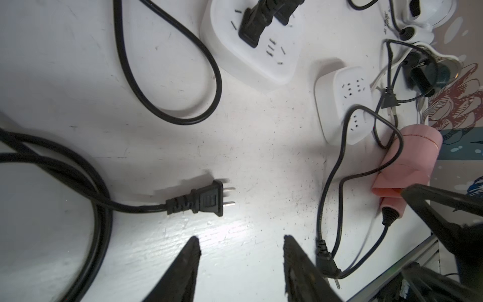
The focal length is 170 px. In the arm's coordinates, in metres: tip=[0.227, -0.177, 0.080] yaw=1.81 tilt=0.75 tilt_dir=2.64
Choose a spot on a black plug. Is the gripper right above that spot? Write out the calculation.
Black plug: at (203, 199)
Spot straight below the gripper: (206, 215)
Gap right in the picture ≈ -0.002 m
Gap up in the picture ≈ 0.013 m
Picture right, in the arm's axes = (cos(yaw), sin(yaw)) = (cos(1.81), sin(1.81)) = (-0.237, 0.972)
Picture up, in the arm's axes = (-sin(yaw), cos(yaw)) = (-0.972, -0.237)
Move = gap right · picture right + gap up · picture up = -0.002 · (-0.237, 0.972) + 0.013 · (-0.972, -0.237) = (-0.012, -0.005) m
New position = tip + move = (0.227, -0.177) + (-0.012, -0.005) = (0.215, -0.182) m
Distance to move = √((-0.012)² + (-0.005)²) = 0.013 m
Lined up (within 0.02 m)? 0.013 < 0.02, so yes
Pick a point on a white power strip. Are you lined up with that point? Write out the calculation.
White power strip: at (262, 66)
Spot straight below the gripper: (206, 215)
Gap right in the picture ≈ 0.044 m
Gap up in the picture ≈ 0.122 m
Picture right, in the arm's axes = (cos(yaw), sin(yaw)) = (cos(1.81), sin(1.81)) = (-0.237, 0.972)
Picture up, in the arm's axes = (-sin(yaw), cos(yaw)) = (-0.972, -0.237)
Move = gap right · picture right + gap up · picture up = 0.044 · (-0.237, 0.972) + 0.122 · (-0.972, -0.237) = (-0.129, 0.014) m
New position = tip + move = (0.227, -0.177) + (-0.129, 0.014) = (0.098, -0.163) m
Distance to move = √((-0.129)² + 0.014²) = 0.130 m
Lined up (within 0.02 m)? 0.130 ≥ 0.02, so no
